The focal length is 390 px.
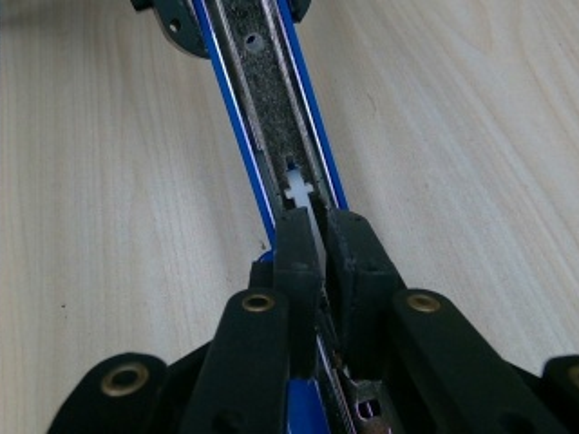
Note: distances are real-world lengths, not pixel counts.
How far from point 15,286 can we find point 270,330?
150 millimetres

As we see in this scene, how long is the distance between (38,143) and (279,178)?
0.484 feet

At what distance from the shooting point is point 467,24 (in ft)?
0.619

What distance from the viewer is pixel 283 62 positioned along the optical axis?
97 mm

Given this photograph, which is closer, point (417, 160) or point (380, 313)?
point (380, 313)

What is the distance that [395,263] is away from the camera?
15.0 centimetres

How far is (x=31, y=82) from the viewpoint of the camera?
202 mm

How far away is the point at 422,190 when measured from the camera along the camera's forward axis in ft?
0.525

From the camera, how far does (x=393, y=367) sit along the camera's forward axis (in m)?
0.071

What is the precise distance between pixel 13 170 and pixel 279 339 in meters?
0.183

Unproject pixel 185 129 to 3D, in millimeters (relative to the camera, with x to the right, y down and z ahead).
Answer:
(-48, -41, 182)

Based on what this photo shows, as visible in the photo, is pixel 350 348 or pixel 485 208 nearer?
pixel 350 348

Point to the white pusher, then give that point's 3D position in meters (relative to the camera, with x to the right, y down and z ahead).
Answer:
[295, 190], at (0.002, -0.007, 0.104)

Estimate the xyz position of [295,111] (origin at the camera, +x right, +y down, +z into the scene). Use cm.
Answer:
(0.2, -2.7, 10.0)

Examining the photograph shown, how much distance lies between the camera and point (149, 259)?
0.161m

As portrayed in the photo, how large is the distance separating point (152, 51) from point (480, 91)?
0.160 meters

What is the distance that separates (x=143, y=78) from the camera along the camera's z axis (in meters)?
0.195
